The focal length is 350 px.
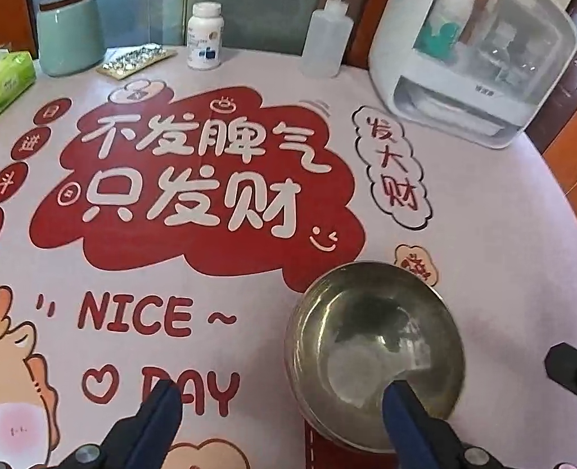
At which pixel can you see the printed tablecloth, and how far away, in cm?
[506,231], 38.8 cm

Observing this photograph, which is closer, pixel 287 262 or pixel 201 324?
pixel 201 324

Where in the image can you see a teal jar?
(70, 32)

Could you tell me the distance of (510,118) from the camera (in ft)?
1.41

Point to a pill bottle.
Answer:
(205, 37)

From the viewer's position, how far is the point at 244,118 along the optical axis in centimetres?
40.6

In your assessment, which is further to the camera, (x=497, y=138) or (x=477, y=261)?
(x=497, y=138)

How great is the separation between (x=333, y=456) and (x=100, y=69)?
1.923 ft

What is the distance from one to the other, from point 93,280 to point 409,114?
45.9 centimetres

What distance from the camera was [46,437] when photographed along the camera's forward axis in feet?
0.56

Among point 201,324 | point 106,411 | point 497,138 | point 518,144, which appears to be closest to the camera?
point 106,411

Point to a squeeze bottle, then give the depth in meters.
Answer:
(326, 37), 0.456 meters

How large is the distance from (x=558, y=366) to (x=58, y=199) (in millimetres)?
409

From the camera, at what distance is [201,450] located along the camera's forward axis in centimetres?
19.3

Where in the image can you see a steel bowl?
(374, 355)

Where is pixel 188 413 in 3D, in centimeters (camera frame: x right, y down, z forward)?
(-6.9, 12.1, 20.7)

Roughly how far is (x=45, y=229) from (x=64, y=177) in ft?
0.23

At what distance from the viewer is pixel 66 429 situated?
0.18 m

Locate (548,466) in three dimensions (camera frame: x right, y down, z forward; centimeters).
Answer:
(27.2, 21.6, 21.5)

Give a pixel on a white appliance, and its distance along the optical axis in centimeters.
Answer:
[472, 46], 38.9 centimeters

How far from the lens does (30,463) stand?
0.504 feet

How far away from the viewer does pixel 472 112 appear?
44.1 centimetres

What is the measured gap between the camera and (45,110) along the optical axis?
376 millimetres
